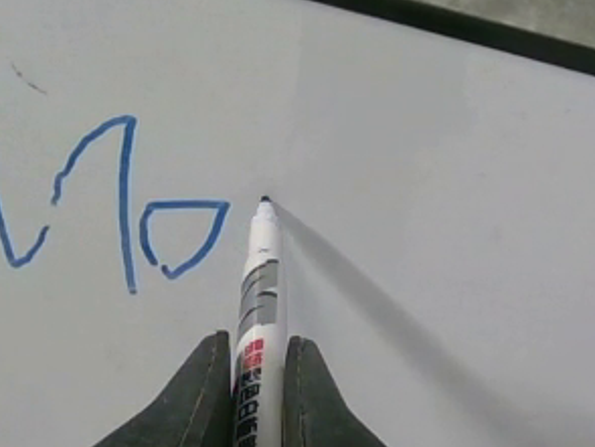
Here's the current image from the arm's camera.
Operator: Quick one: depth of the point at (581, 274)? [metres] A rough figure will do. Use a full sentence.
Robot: The camera's distance to the point at (581, 274) comes out to 0.22 m.
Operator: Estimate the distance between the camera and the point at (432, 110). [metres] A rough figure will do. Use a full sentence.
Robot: The camera's distance to the point at (432, 110) comes out to 0.21 m.
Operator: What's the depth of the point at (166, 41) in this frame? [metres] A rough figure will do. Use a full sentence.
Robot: The range from the camera to the point at (166, 41) is 0.21 m.
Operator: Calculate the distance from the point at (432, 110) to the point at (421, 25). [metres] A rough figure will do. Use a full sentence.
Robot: The distance from the point at (432, 110) to the point at (421, 25) is 0.02 m.
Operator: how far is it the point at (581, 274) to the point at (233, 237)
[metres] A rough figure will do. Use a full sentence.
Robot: The 3D distance between the point at (581, 274) and the point at (233, 237) comes to 0.10 m.
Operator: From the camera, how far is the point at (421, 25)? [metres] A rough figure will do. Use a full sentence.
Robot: From where the picture was taken, the point at (421, 25) is about 0.20 m away.
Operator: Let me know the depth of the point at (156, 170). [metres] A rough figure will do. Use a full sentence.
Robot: The distance between the lens and the point at (156, 170) is 0.22 m.
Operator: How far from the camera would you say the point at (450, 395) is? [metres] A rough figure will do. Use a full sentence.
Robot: From the lens, the point at (450, 395) is about 0.24 m away.
